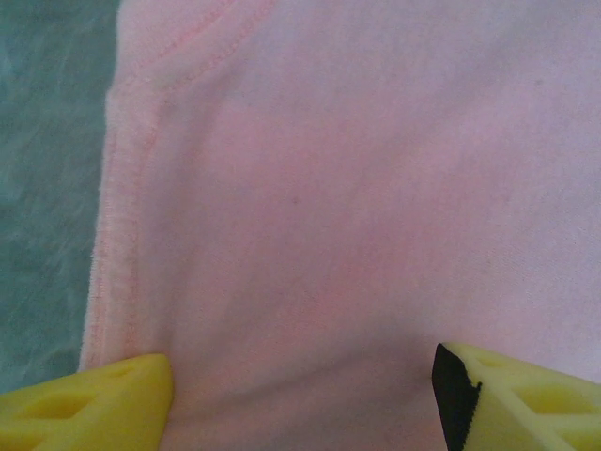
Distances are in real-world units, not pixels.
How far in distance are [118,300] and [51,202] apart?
0.099 ft

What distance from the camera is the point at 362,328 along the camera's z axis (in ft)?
0.326

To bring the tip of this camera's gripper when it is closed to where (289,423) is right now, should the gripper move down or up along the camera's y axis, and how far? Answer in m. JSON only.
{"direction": "down", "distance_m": 0.018}

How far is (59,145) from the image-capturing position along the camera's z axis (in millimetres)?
93

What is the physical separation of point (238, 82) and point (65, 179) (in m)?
0.051

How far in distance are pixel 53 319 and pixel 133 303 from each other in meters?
0.021

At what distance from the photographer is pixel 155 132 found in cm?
9.5

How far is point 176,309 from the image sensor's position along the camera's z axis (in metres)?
0.095

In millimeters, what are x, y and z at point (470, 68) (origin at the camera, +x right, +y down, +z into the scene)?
(49, -44, 102)

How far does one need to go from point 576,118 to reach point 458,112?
35 millimetres

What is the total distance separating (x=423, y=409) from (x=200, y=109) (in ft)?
0.331

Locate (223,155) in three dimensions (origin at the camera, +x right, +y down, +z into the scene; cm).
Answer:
(-1.9, -1.8, 9.6)

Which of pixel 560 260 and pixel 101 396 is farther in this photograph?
pixel 560 260

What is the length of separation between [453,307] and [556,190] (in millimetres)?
45

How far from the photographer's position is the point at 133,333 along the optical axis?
0.307 feet

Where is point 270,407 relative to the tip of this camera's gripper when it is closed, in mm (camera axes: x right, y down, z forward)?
(-8, 13, 4)

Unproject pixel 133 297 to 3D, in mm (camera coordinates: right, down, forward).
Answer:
(-41, 18, 94)

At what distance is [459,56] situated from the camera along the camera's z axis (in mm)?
102

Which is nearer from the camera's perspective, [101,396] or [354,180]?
[101,396]

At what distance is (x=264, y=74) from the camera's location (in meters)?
0.097

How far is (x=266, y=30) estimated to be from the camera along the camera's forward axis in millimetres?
97

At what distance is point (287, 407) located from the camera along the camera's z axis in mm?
98

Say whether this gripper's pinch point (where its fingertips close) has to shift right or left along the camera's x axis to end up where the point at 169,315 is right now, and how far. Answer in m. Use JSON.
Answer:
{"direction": "left", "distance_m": 0.034}

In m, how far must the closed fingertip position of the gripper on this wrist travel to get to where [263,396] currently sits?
0.014
